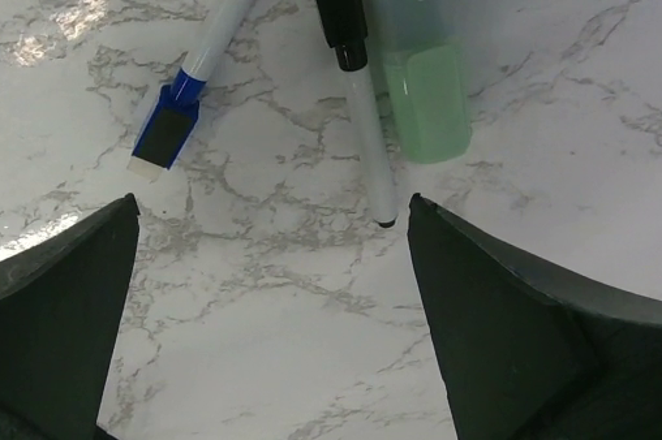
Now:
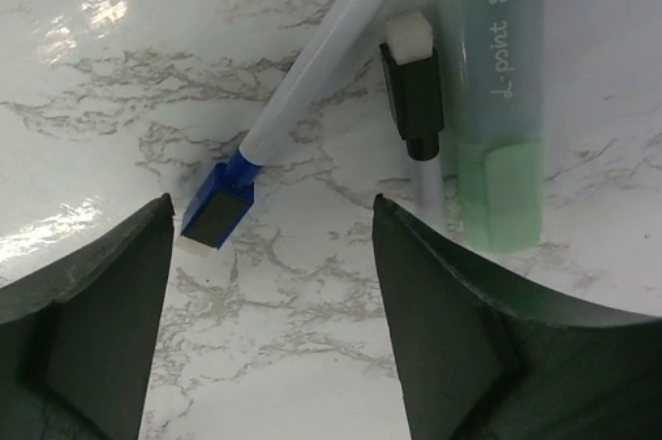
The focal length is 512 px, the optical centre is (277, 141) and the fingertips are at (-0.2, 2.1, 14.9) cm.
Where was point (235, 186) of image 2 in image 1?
[179, 103]
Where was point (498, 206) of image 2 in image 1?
[424, 115]
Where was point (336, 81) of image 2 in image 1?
out of view
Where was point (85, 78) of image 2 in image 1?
[33, 1]
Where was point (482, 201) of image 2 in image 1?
[410, 112]
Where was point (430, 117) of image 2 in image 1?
[354, 25]
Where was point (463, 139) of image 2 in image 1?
[386, 49]
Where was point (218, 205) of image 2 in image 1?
[163, 122]
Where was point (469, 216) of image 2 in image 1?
[403, 133]
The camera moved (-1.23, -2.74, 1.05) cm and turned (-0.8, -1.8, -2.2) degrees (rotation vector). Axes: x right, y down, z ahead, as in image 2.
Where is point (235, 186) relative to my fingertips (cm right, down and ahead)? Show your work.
In image 1: (179, 103)
Lens distortion: small
Without the rotation = (179, 103) rotated by (0.8, 1.8, 2.2) degrees = (197, 93)
Disparity in y = 93 − 186 = -93 px
Pixels from centre = 93 − 141 = -48 px
Depth = (focal length × move down − pixels from centre × move ahead) ÷ disparity = (512 × (-2.74) − (-48) × 1.05) ÷ (-93) = (-1402.88 − (-50.4)) ÷ (-93) = -1352.48 ÷ (-93) = 14.5 cm
Right of the camera = (x − centre x) × depth ÷ focal length = (235 − 277) × 14.5 ÷ 512 = -1.2 cm
Down from the camera = (y − centre y) × depth ÷ focal length = (186 − 141) × 14.5 ÷ 512 = 1.3 cm
Offset = (right, down, depth) − fingertips = (-1.2, 1.3, 14.5) − (-0.2, 2.1, 14.9) = (-1.0, -0.8, -0.4) cm
If I closed now, would that point be between the fingertips? yes
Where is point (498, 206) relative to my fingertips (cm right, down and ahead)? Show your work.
In image 1: (424, 115)
Lens distortion: small
Without the rotation = (424, 115) rotated by (0.8, 1.8, 2.2) degrees = (443, 114)
Disparity in y = 114 − 206 = -92 px
Pixels from centre = 114 − 141 = -27 px
Depth = (focal length × move down − pixels from centre × move ahead) ÷ disparity = (512 × (-2.74) − (-27) × 1.05) ÷ (-92) = (-1402.88 − (-28.35)) ÷ (-92) = -1374.53 ÷ (-92) = 14.9 cm
Right of the camera = (x − centre x) × depth ÷ focal length = (498 − 277) × 14.9 ÷ 512 = 6.4 cm
Down from the camera = (y − centre y) × depth ÷ focal length = (206 − 141) × 14.9 ÷ 512 = 1.9 cm
Offset = (right, down, depth) − fingertips = (6.4, 1.9, 14.9) − (-0.2, 2.1, 14.9) = (6.6, -0.2, 0.0) cm
If I closed now, would that point be between the fingertips? no
